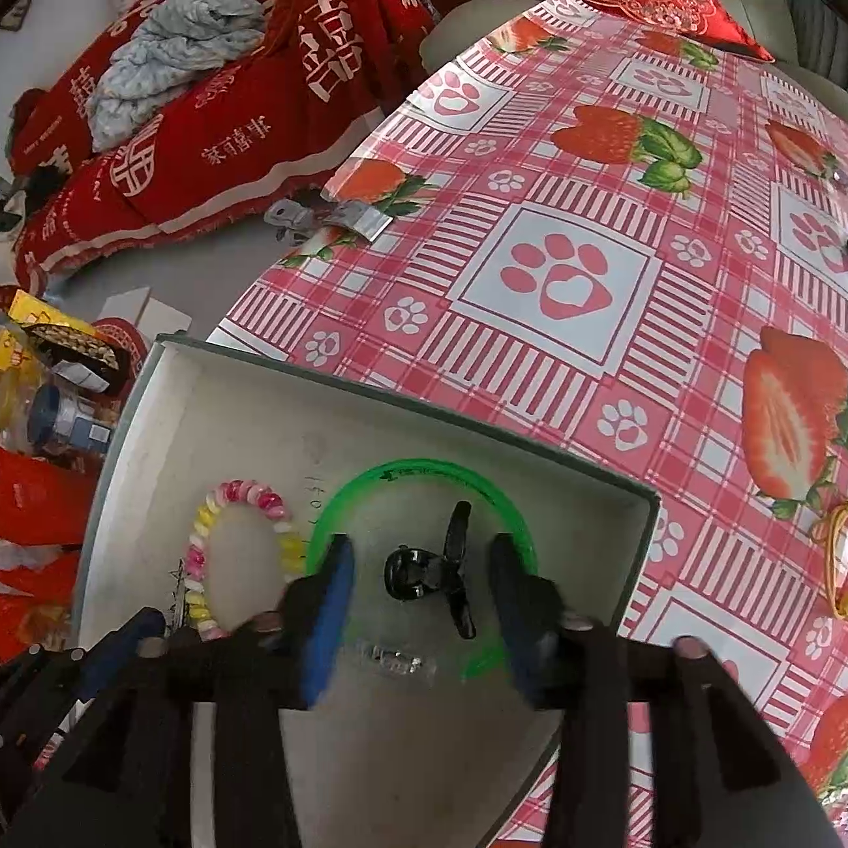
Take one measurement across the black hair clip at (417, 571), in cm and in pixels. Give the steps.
True size: about 2.4 cm
Opposite edges: (384, 573), (463, 570)
Size in the image = sqrt((463 - 384)^2 + (573 - 570)^2) = 79 px
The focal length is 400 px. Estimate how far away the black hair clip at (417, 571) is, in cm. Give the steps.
Distance = focal length * true size / size in the image = 400 * 2.4 / 79 = 12.2 cm
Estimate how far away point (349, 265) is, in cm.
18.4
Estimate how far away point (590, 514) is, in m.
0.11
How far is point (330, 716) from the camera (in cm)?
12.6
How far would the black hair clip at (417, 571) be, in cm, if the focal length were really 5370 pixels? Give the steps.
Distance = focal length * true size / size in the image = 5370 * 2.4 / 79 = 163.1 cm
